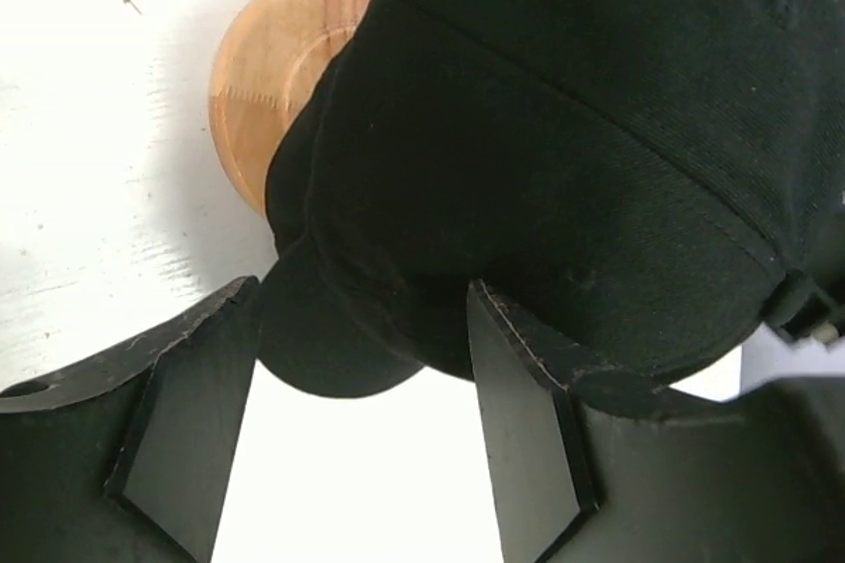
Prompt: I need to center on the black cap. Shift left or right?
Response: Right.

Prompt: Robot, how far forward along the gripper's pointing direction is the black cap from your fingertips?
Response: Approx. 2.5 cm.

